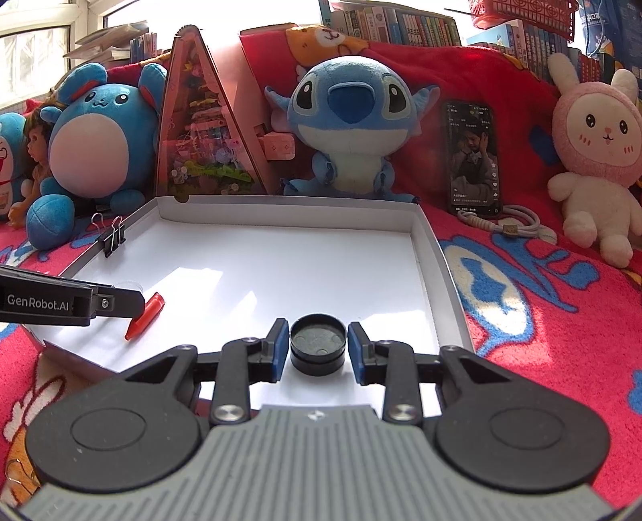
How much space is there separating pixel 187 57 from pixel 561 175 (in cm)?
51.8

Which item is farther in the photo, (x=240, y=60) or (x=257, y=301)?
(x=240, y=60)

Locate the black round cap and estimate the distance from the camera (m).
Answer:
[318, 346], 0.166 m

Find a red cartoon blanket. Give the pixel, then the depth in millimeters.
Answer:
(541, 320), 185 millimeters

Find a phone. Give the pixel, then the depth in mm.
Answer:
(474, 158), 346 mm

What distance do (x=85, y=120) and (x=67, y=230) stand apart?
15.3cm

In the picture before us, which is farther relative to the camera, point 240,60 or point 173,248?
point 240,60

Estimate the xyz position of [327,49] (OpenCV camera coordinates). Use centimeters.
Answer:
(1.4, -28.4, 34.2)

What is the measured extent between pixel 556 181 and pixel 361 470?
448mm

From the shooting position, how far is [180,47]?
0.27 meters

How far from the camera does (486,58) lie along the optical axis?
0.982 feet

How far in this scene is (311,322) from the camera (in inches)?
7.08

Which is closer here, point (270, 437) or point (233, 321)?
point (270, 437)

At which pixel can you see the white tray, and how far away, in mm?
[439,256], 211 mm

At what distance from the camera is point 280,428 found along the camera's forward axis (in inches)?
2.04

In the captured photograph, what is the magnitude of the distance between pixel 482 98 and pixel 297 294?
1.215ft

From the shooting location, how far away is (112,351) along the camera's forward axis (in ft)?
0.54

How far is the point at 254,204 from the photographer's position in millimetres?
308

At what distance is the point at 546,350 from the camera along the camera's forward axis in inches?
6.34

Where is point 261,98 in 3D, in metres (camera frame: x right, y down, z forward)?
(-0.077, -0.214, 0.365)

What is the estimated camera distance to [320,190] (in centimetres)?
33.3
